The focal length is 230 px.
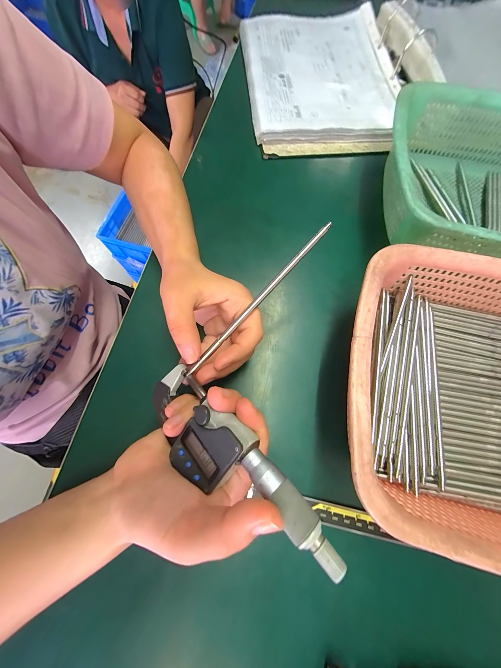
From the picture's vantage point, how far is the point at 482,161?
320 mm

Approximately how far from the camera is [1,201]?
0.552 feet

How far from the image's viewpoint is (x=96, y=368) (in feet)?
0.994

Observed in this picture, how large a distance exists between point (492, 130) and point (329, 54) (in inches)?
10.92

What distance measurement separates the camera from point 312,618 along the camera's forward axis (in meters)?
0.199

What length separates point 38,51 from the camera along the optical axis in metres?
0.156

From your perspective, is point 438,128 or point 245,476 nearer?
point 245,476

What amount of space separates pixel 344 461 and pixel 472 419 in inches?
4.78

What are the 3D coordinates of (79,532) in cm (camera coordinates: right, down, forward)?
(-10.3, 11.9, 13.8)

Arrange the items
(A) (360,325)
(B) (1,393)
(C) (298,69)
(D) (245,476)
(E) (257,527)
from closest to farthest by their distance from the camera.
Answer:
(E) (257,527) → (D) (245,476) → (A) (360,325) → (B) (1,393) → (C) (298,69)

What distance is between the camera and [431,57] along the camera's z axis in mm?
336

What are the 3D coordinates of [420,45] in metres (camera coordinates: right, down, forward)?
(0.252, -0.427, 0.342)

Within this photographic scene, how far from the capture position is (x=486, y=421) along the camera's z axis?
210 millimetres

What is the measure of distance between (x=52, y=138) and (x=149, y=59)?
792mm

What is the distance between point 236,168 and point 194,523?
1.280ft

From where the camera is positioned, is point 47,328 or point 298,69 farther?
point 298,69

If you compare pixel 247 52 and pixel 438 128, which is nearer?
pixel 438 128

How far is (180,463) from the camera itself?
156 millimetres

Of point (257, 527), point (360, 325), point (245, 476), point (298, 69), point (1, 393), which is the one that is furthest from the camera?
point (298, 69)

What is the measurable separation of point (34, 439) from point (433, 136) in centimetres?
67.5

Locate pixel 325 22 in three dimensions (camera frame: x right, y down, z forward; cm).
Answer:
(12.8, -53.4, 39.6)

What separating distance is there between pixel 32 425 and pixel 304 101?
1.911ft

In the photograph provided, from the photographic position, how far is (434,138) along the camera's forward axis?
0.309 meters
